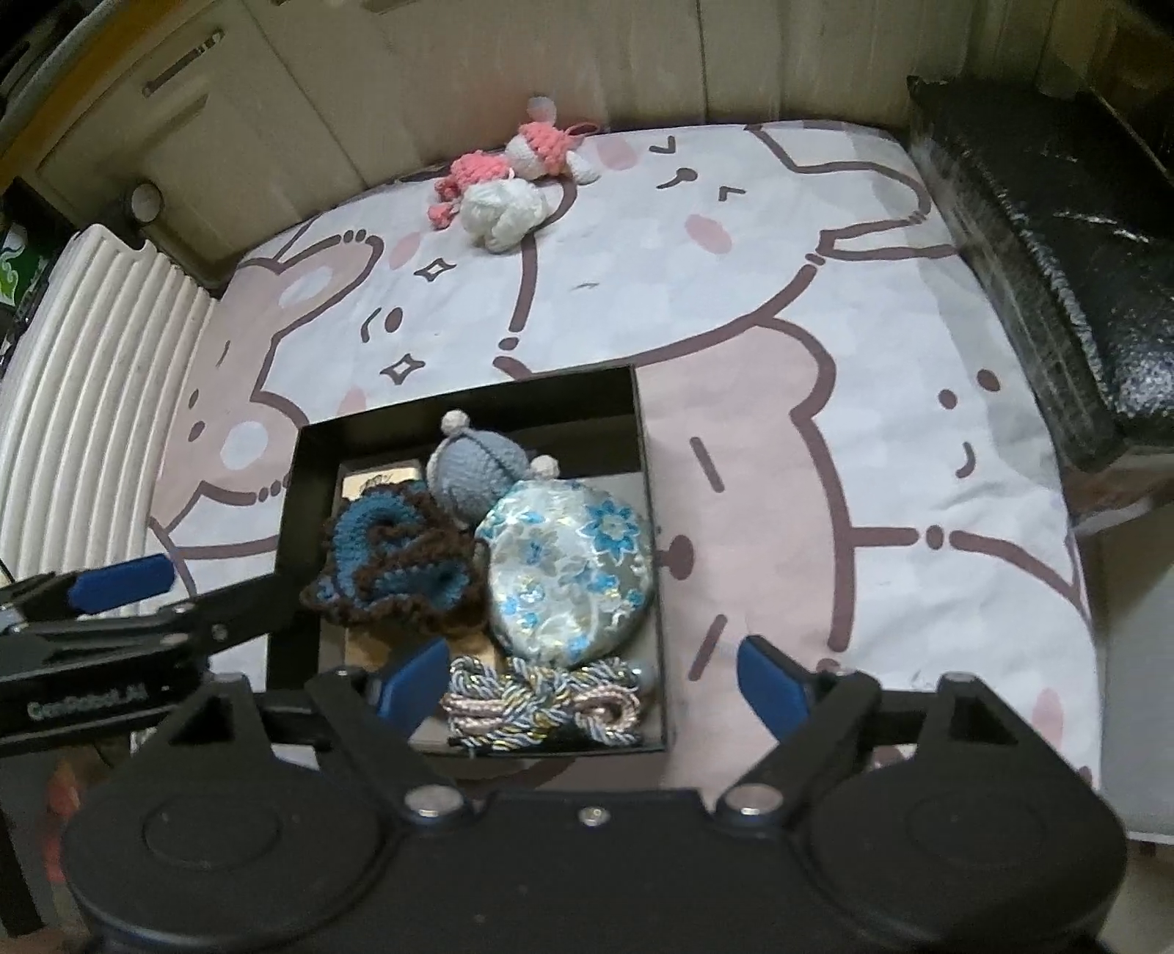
Would you say the blue floral pouch is wider than 12 centimetres?
a: No b: Yes
a
On the screen, which way vertically is the white yarn ball located at (454, 422) from the blue floral pouch? Up or down?
a: down b: up
b
The blue floral pouch located at (572, 574) needs to end up where the grey crochet ball located at (475, 468) is; how far left/right, up/down and forward/back should it go by the camera's axes?
a: 5 centimetres left, then 5 centimetres up, then 1 centimetre forward b: 5 centimetres right, then 5 centimetres down, then 1 centimetre forward c: 5 centimetres left, then 5 centimetres down, then 1 centimetre forward d: 5 centimetres right, then 5 centimetres up, then 1 centimetre forward
a
